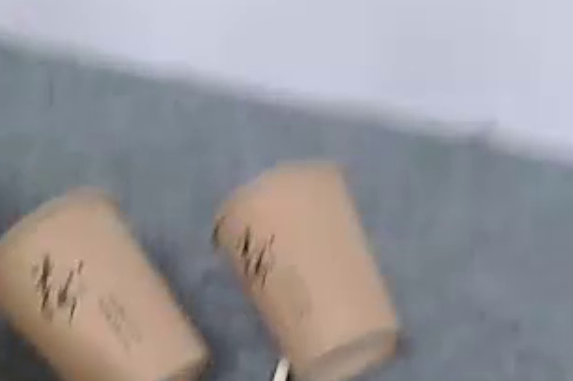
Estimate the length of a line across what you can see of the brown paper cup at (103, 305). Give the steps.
Physical size ≈ 5.7 cm
Opposite edges: (49, 359), (148, 262)
Size in the image = sqrt((148 - 49)^2 + (359 - 262)^2) = 139 px
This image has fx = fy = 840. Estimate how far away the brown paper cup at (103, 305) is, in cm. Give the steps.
Depth = focal length * physical size / size in the image = 840 * 5.7 / 139 = 34.4 cm
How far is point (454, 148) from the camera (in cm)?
52.0
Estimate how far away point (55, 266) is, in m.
0.340
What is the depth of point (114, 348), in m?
0.331
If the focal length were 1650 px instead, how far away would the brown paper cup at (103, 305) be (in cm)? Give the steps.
Depth = focal length * physical size / size in the image = 1650 * 5.7 / 139 = 67.7 cm
